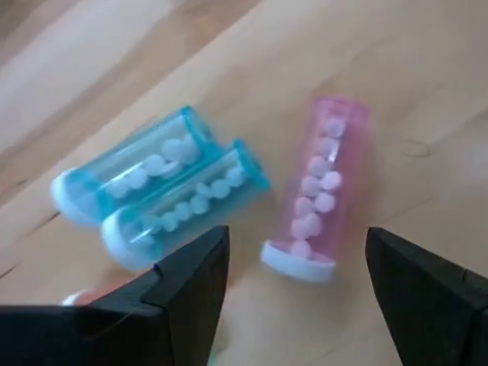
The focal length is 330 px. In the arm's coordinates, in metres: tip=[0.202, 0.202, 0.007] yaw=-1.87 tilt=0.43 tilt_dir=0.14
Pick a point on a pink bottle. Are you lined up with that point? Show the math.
Pink bottle: at (300, 252)
Spot straight below the gripper: (309, 237)
Gap right in the image ≈ -0.004 m
Gap up in the image ≈ -0.005 m
Image right, in the arm's axes = (cos(yaw), sin(yaw)) = (cos(-1.87), sin(-1.87)) = (-0.295, -0.956)
Image up, in the arm's axes = (-sin(yaw), cos(yaw)) = (0.956, -0.295)
Move = gap right × image right + gap up × image up = -0.004 × (-0.295, -0.956) + (-0.005) × (0.956, -0.295) = (-0.004, 0.005) m
Target = tip + move = (0.202, 0.202) + (-0.004, 0.005) = (0.198, 0.207) m
Length of the move = √((-0.004)² + 0.005²) = 0.006 m
Lined up (within 0.02 m)? 0.006 < 0.02, so yes
